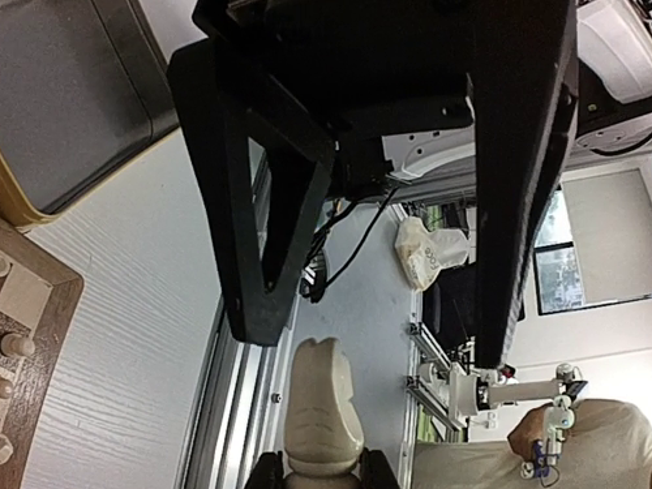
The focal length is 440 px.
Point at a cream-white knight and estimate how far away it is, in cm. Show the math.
Location: (322, 427)
Edges: (284, 431), (363, 431)
Size in pixels = 363 - 284 = 79 px
Real size ~ 1.6 cm
Distance from the camera = focal length * real size / size in pixels = 440 * 1.6 / 79 = 8.9 cm
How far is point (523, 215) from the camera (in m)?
0.08
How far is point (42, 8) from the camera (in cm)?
28.2
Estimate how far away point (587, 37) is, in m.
0.22
